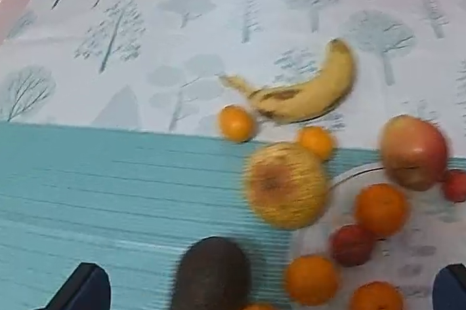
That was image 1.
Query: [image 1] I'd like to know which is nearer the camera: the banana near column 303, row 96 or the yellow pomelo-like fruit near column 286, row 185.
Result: the yellow pomelo-like fruit
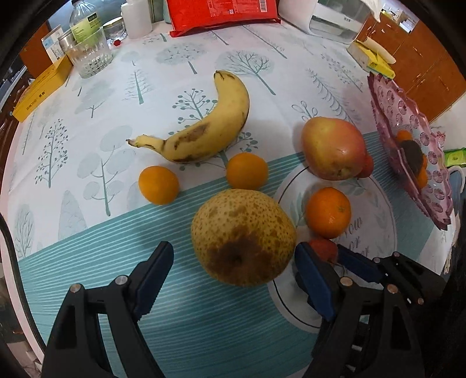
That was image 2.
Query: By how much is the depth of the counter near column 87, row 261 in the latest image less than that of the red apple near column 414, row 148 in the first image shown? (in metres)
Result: 0.195 m
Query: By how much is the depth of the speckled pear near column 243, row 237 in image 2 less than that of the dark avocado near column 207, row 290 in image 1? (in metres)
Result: 0.171 m
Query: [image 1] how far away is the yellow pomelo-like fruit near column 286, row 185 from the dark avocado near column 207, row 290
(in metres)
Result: 0.098 m
